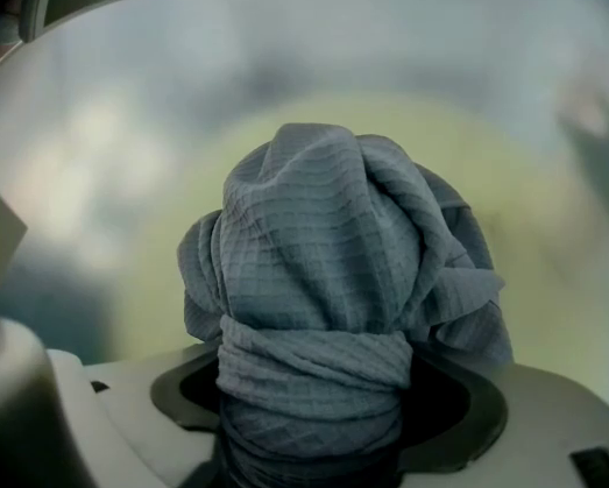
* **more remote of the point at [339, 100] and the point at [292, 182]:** the point at [339, 100]
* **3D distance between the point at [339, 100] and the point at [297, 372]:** 0.427 m
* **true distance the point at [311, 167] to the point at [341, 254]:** 0.046 m
